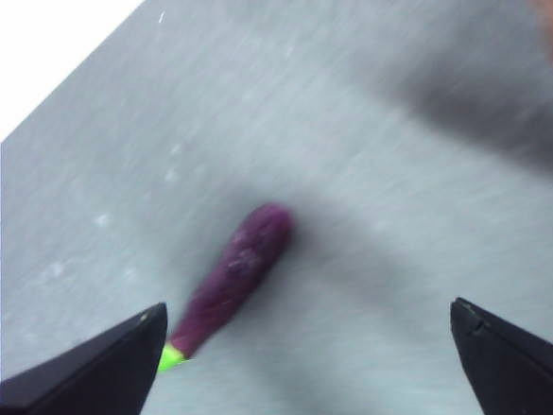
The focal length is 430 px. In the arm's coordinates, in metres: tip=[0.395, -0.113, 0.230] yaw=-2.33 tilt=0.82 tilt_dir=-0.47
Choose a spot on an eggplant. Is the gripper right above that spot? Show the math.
Eggplant: at (232, 278)
Where the gripper would land: (395, 376)
Offset right in the picture ~ -0.120 m
Offset up in the picture ~ 0.075 m
Picture right, in the arm's axes = (cos(yaw), sin(yaw)) = (cos(-2.33), sin(-2.33)) = (-0.688, -0.725)
Picture up, in the arm's axes = (-sin(yaw), cos(yaw)) = (0.725, -0.688)
Move = offset right * picture right + offset up * picture up = -0.120 * (-0.688, -0.725) + 0.075 * (0.725, -0.688) = (0.137, 0.035) m
New position = tip + move = (0.395, -0.113) + (0.137, 0.035) = (0.532, -0.078) m
Distance to move = sqrt(0.137**2 + 0.035**2) = 0.141 m
Lined up (within 0.02 m)? 0.141 >= 0.02, so no
